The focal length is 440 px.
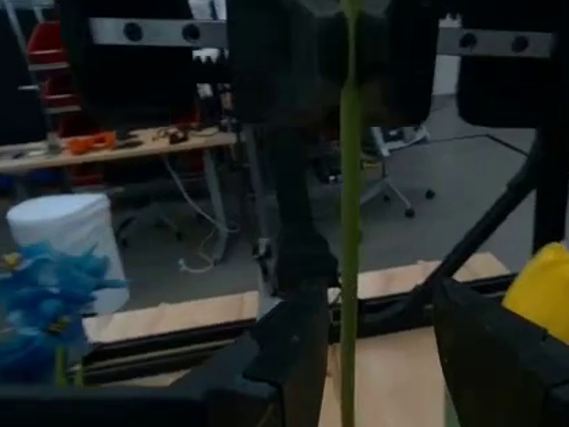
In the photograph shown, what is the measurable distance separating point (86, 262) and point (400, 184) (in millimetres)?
3531

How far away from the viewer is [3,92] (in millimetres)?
3858

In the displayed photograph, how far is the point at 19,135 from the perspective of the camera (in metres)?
3.908

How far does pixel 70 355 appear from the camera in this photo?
0.730 feet

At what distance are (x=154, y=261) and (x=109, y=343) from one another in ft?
7.586

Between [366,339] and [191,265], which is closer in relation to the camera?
[366,339]

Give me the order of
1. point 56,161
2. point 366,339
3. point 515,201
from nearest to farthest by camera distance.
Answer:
point 515,201, point 366,339, point 56,161

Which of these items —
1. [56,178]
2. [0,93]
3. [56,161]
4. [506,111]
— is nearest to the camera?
[506,111]

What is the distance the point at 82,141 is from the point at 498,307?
122.16 inches

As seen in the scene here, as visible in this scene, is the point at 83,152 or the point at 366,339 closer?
the point at 366,339

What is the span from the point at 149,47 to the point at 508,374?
0.168m

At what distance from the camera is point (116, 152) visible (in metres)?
2.674

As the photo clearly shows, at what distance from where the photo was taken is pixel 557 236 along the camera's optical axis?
582 millimetres

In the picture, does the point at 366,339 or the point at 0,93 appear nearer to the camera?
the point at 366,339

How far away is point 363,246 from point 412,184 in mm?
1113

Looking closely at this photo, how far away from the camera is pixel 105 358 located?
684 mm

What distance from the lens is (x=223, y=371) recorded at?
0.207 feet

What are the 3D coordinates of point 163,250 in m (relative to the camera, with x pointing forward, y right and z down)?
(3.092, -0.796, 0.249)

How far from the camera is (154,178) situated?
11.108 feet

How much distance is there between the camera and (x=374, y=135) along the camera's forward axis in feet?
9.881

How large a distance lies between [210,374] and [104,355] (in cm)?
70.1

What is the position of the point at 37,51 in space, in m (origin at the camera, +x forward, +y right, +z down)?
(3.493, -1.769, -1.177)

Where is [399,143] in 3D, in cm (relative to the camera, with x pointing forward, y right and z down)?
(307.0, 81.8, -49.4)
